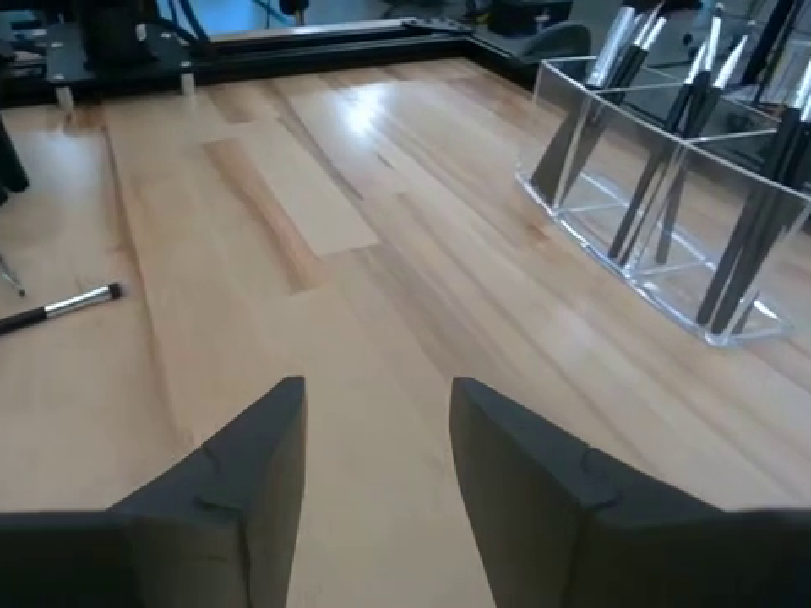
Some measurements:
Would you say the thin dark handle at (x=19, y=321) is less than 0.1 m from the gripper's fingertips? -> no
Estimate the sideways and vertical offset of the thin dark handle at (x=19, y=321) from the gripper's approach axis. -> left: 0.159 m and down: 0.042 m
